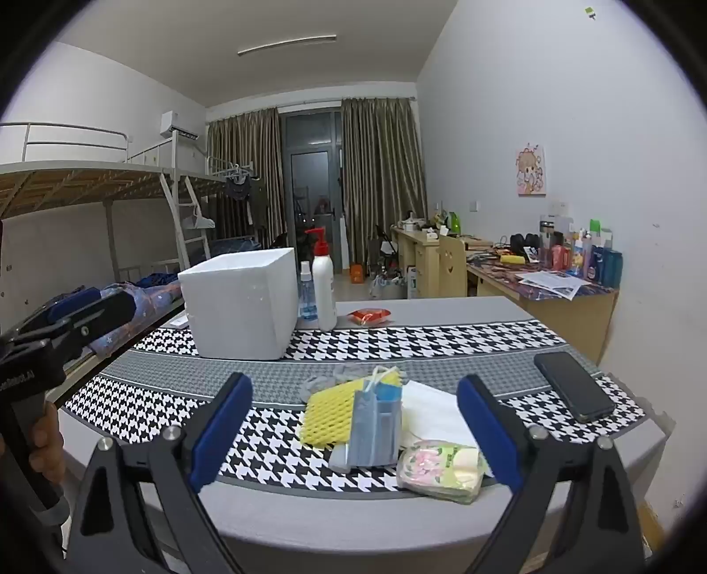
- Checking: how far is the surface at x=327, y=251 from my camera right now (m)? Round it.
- About 0.52 m
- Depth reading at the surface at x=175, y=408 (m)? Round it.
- About 0.30 m
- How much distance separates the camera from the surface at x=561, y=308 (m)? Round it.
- About 0.71 m
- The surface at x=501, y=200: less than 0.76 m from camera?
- No
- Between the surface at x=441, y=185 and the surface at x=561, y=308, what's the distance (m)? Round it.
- About 2.73 m
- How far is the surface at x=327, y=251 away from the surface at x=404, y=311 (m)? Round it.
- About 0.23 m
